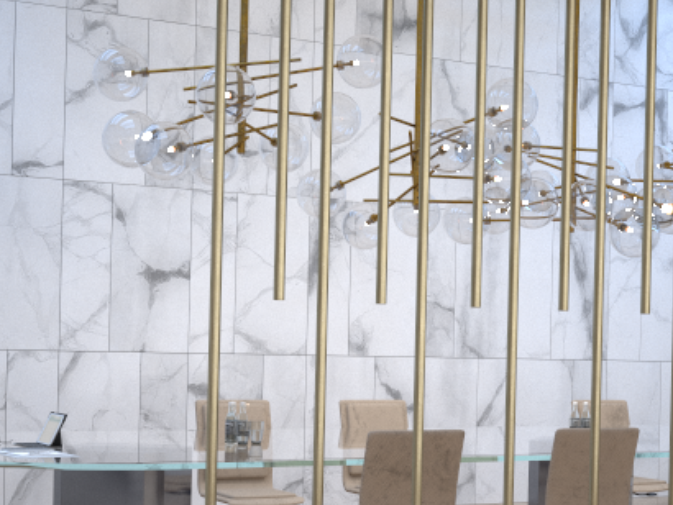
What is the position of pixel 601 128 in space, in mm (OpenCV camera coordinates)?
(618, -288, 3391)

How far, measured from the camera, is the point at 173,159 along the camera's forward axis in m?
6.95

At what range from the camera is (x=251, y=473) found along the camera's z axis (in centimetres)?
894

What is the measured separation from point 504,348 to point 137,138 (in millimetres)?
6080

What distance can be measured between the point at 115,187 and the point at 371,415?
2.87 m

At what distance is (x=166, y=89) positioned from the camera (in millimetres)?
11158

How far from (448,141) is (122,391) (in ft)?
14.7

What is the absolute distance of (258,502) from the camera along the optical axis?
8.46m

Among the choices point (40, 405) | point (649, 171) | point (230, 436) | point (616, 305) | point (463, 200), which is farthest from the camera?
point (616, 305)

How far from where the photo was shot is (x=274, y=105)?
11.6 metres

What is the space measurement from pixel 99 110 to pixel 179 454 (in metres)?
4.75

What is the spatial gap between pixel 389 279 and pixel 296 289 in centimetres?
85

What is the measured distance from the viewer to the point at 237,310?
1134 centimetres

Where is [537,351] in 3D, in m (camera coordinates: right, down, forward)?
(1.76, 0.87, 12.61)

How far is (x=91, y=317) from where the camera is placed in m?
10.8

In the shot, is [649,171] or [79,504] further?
[79,504]

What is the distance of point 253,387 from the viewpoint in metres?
11.4

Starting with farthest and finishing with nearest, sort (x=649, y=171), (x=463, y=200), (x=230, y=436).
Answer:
1. (x=463, y=200)
2. (x=230, y=436)
3. (x=649, y=171)

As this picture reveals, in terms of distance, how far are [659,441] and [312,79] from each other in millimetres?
4692

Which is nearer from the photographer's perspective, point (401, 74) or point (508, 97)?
point (508, 97)

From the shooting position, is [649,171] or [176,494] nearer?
[649,171]

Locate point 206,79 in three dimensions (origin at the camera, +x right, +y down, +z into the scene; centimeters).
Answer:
(-60, -80, 688)

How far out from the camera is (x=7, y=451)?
6.63m
